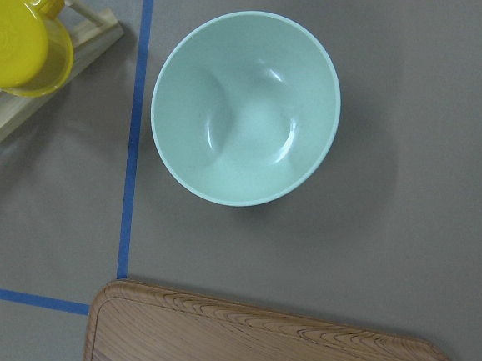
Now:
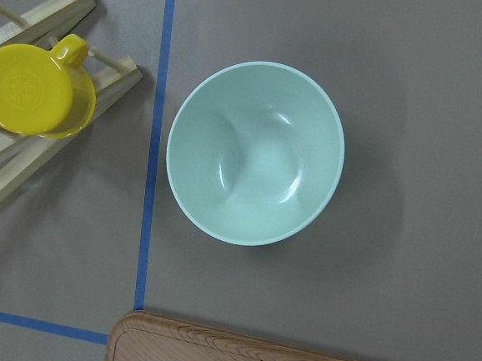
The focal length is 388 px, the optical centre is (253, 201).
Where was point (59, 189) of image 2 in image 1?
[35, 153]
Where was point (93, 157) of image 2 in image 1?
[71, 119]
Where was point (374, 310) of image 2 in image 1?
[366, 274]
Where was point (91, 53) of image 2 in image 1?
[68, 3]
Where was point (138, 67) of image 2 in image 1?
[119, 21]
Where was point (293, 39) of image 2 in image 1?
out of view
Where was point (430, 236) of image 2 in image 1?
[424, 198]
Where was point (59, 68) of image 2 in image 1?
[34, 16]
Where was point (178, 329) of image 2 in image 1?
[164, 297]
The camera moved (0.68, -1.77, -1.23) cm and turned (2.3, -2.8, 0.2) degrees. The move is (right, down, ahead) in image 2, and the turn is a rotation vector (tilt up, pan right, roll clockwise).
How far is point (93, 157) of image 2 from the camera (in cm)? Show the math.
Match in image 1: (71, 119)
Lens distortion: small
Without the rotation = (71, 119) rotated by (-2.3, 2.8, -0.2) degrees = (95, 137)
Shift in y = 137 - 157 = -20 px
Pixels from centre = 137 - 201 = -64 px
Depth = (focal length * move down - pixels from centre * move ahead) / shift = (388 * (-1.77) - (-64) * (-1.23)) / (-20) = (-686.76 - 78.72) / (-20) = -765.48 / (-20) = 38.3 cm
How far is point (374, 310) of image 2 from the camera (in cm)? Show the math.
Match in image 1: (366, 274)
Lens distortion: small
Without the rotation = (366, 274) rotated by (-2.3, 2.8, -0.2) degrees = (388, 291)
Shift in y = 291 - 310 = -19 px
Pixels from centre = 291 - 201 = 90 px
Depth = (focal length * move down - pixels from centre * move ahead) / shift = (388 * (-1.77) - 90 * (-1.23)) / (-19) = (-686.76 - (-110.7)) / (-19) = -576.06 / (-19) = 30.3 cm
